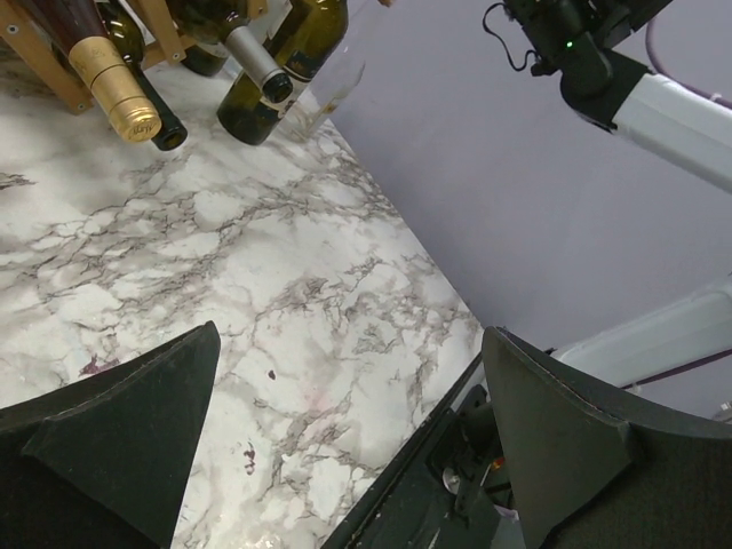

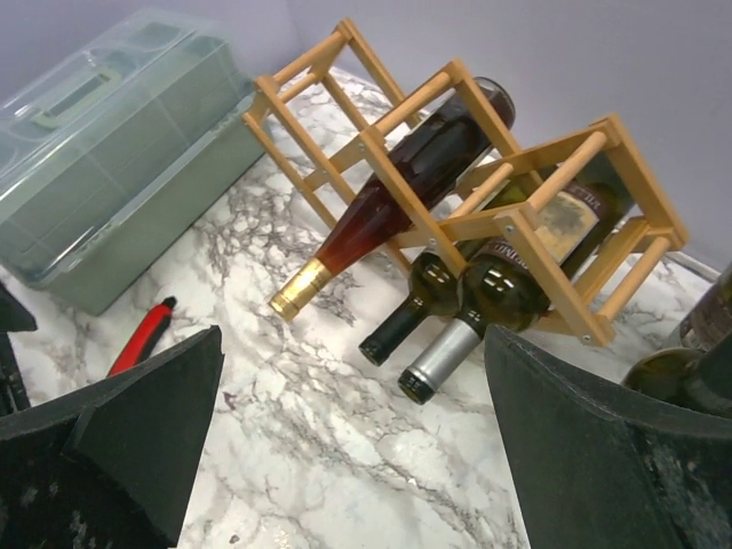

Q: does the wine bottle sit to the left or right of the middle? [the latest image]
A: right
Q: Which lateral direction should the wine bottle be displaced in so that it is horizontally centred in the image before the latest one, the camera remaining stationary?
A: right
